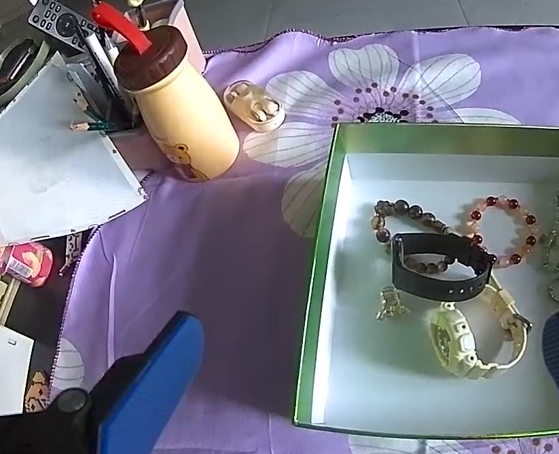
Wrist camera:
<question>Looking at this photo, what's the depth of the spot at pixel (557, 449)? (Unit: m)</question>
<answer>The camera is 0.207 metres from the spot at pixel (557, 449).</answer>
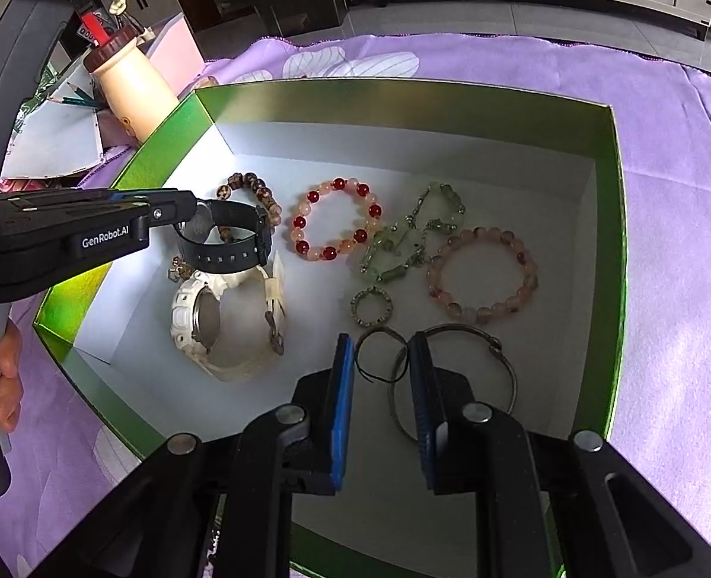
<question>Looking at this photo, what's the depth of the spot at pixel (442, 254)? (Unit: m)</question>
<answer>The camera is 0.191 metres from the spot at pixel (442, 254).</answer>
